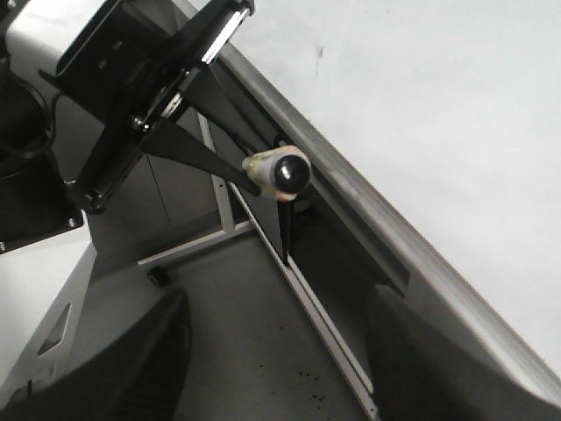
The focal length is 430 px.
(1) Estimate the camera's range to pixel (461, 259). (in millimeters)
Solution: Around 267 millimeters
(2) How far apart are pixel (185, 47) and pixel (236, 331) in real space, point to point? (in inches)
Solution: Around 42.4 inches
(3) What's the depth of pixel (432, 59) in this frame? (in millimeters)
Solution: Around 317 millimeters
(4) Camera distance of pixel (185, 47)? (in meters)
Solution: Around 0.239 meters
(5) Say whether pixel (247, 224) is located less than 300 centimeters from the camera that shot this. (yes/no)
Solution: Yes
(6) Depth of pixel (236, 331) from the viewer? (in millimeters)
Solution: Around 1212 millimeters
